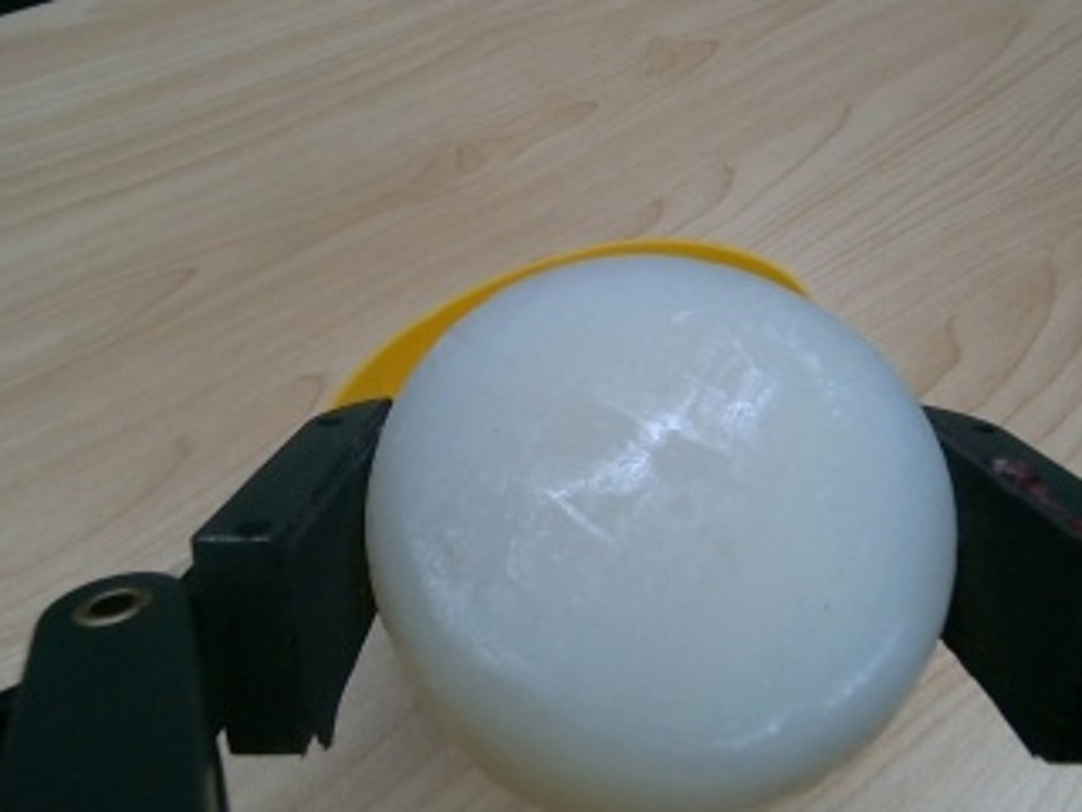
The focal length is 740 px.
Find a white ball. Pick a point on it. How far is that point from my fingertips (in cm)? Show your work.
Where the fingertips would meet: at (634, 455), depth ≈ 11.4 cm
White ball: at (664, 509), depth ≈ 7.2 cm
Forward = object depth − fingertip depth = 7.2 − 11.4 = -4.2 cm
Right of the fingertips ≈ 0.0 cm
Down from the fingertips ≈ 0.3 cm
Straight-line distance = √(forward² + right² + down²) = √((-4.2)² + 0.0² + 0.3²) = 4.2 cm
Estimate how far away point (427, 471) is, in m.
0.077
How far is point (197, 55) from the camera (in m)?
0.302
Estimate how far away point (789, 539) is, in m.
0.072
